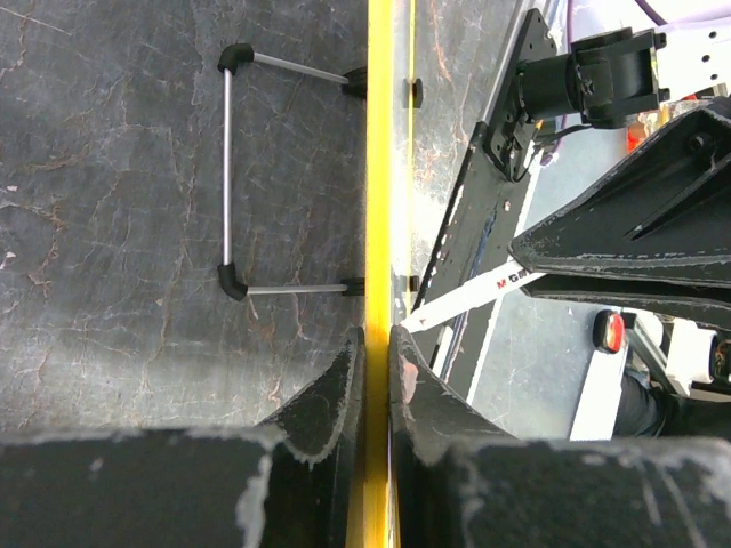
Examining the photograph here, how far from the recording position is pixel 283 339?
1.140ft

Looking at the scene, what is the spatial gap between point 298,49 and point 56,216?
191 millimetres

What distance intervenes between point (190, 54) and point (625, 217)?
0.832ft

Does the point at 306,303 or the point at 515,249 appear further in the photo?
the point at 306,303

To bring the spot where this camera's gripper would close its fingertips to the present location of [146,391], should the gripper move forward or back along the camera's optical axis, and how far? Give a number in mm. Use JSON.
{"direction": "forward", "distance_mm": 134}

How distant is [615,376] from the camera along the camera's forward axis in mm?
831

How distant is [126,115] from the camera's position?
26.8cm

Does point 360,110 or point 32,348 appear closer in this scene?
point 32,348

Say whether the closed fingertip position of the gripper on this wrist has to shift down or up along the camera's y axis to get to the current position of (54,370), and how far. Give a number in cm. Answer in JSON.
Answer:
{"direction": "down", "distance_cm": 2.9}

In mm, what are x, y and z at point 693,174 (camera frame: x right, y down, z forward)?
(114, -35, 166)

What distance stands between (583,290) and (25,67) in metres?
0.266

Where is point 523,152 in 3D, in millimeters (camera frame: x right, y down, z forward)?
(180, -138, 554)

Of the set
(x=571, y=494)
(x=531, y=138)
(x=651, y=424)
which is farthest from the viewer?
(x=651, y=424)

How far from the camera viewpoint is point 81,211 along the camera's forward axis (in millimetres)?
256

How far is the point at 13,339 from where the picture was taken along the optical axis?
239 mm

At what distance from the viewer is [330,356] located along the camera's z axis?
14.95 inches

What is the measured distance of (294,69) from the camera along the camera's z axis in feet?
1.114

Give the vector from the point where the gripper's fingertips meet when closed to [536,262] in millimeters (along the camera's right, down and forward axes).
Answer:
(54, -23, 16)

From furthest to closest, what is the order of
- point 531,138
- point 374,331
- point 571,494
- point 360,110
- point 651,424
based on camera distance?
1. point 651,424
2. point 531,138
3. point 360,110
4. point 374,331
5. point 571,494

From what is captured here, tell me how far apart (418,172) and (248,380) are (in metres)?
0.233

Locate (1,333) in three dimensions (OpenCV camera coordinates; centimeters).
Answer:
(-17.0, 2.8, 23.6)

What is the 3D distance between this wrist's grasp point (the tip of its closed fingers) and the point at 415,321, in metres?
0.030

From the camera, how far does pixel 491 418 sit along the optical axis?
0.550 m

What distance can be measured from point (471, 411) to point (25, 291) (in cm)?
23.9

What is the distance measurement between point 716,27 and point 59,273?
51.4 centimetres

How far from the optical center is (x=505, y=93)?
519mm

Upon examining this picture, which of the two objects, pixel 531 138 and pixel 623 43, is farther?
pixel 531 138
